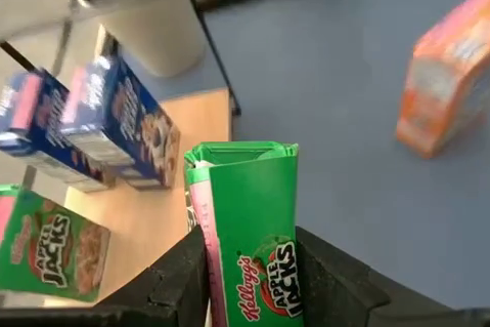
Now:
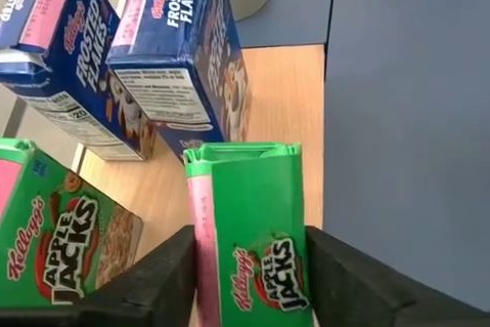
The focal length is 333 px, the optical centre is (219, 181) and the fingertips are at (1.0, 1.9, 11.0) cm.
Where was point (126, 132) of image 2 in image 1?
[90, 171]
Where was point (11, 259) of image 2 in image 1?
[13, 252]
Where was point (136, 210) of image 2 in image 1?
[105, 224]
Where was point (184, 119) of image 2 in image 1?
[116, 158]
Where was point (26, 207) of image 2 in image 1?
[20, 222]
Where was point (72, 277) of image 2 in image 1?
[55, 265]
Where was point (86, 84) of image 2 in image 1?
[55, 144]
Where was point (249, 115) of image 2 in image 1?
[177, 146]
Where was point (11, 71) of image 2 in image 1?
[7, 144]
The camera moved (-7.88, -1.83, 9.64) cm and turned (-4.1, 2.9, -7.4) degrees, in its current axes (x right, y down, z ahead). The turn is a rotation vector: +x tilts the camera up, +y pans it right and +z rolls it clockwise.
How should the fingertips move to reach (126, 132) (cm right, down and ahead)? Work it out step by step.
Same point in image 1: (90, 171)
Lens distortion: small
With the camera's turn undone = (90, 171) rotated by (4.1, -2.9, 7.4) degrees = (73, 129)
Parallax in x = 73 - 126 = -53 px
Pixels from centre = 73 - 219 = -146 px
Depth = (focal length × move right - pixels from centre × move ahead) / parallax = (333 × (-7.88) - (-146) × 9.64) / (-53) = (-2624.04 - (-1407.44)) / (-53) = -1216.6 / (-53) = 23.0 cm
Right of the camera = (x - centre x) × depth / focal length = (126 - 219) × 23.0 / 333 = -6.4 cm
Down from the camera = (y - centre y) × depth / focal length = (132 - 181) × 23.0 / 333 = -3.4 cm
From the fingertips = (right, down, depth) - fingertips = (-6.4, -3.4, 23.0) - (1.0, 1.9, 11.0) = (-7.4, -5.3, 12.0) cm
Between the fingers? no
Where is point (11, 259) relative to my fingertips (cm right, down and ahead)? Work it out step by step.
Same point in image 1: (13, 252)
Lens distortion: small
With the camera's turn undone = (13, 252) rotated by (4.1, -2.9, 7.4) degrees = (-15, 201)
Parallax in y = 201 - 259 = -58 px
Pixels from centre = 201 - 181 = 20 px
Depth = (focal length × move down - pixels from centre × move ahead) / parallax = (333 × (-1.83) - 20 × 9.64) / (-58) = (-609.39 - 192.8) / (-58) = -802.19 / (-58) = 13.8 cm
Right of the camera = (x - centre x) × depth / focal length = (11 - 219) × 13.8 / 333 = -8.6 cm
Down from the camera = (y - centre y) × depth / focal length = (259 - 181) × 13.8 / 333 = 3.2 cm
From the fingertips = (right, down, depth) - fingertips = (-8.6, 3.2, 13.8) - (1.0, 1.9, 11.0) = (-9.6, 1.3, 2.8) cm
Between the fingers? no
